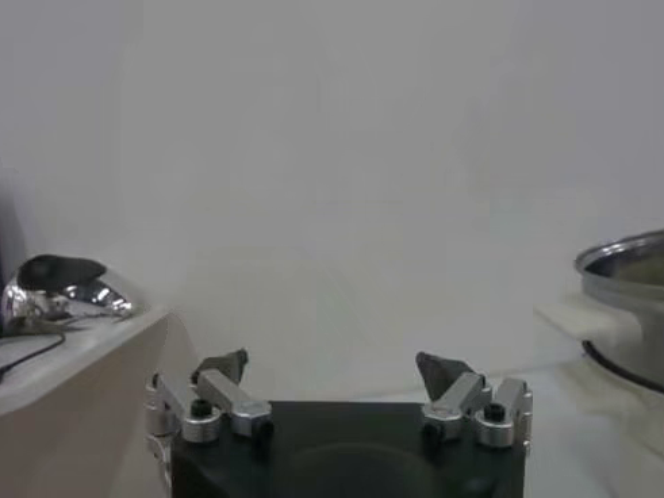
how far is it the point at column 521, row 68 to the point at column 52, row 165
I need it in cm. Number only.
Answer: 75.4
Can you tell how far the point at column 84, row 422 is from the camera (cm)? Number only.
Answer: 76.6
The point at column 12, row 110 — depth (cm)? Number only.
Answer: 71.5
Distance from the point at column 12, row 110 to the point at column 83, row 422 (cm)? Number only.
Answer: 54.6
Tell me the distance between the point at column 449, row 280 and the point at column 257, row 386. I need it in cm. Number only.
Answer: 35.4
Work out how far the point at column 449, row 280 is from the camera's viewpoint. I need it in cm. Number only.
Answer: 68.9
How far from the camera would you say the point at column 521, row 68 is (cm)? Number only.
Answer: 65.3
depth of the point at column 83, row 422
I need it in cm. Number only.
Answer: 76.6
